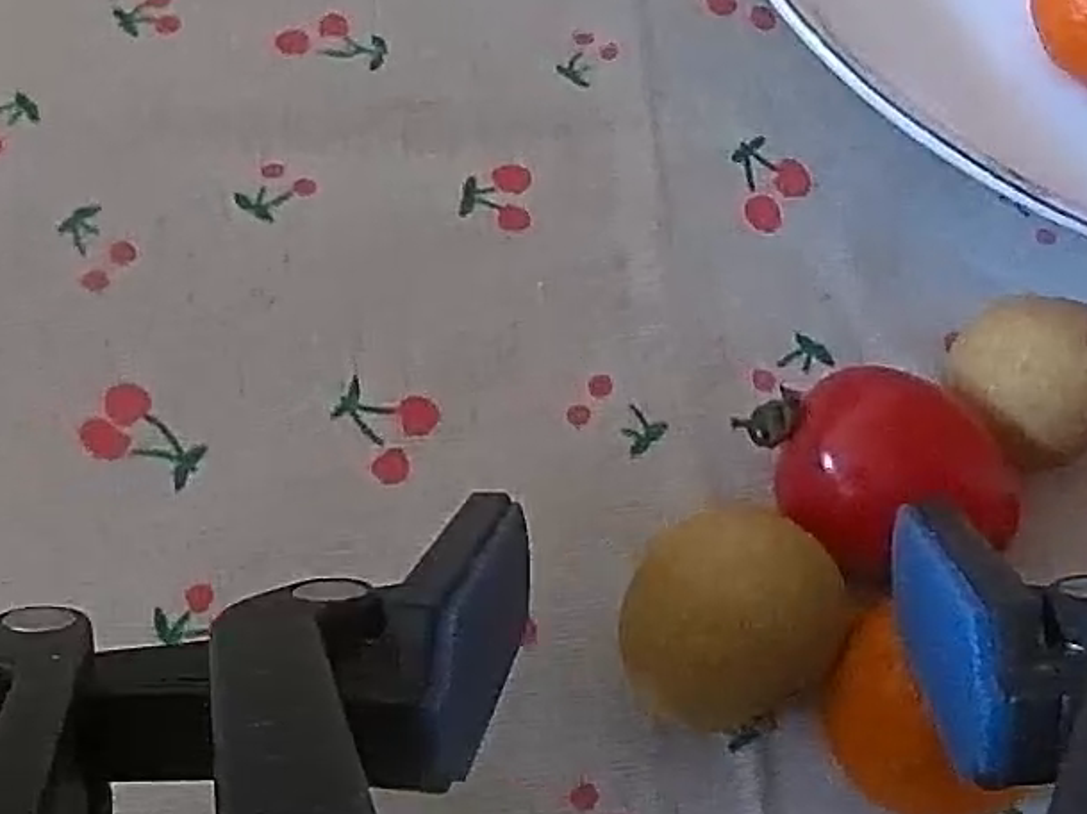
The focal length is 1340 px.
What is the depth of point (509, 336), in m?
0.201
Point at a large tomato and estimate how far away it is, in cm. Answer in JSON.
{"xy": [877, 440], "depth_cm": 18.0}
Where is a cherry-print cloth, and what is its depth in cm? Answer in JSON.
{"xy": [113, 61], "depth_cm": 20.9}
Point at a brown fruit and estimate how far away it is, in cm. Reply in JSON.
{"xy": [738, 609], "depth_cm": 16.6}
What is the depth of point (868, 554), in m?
0.178
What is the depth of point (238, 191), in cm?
20.2
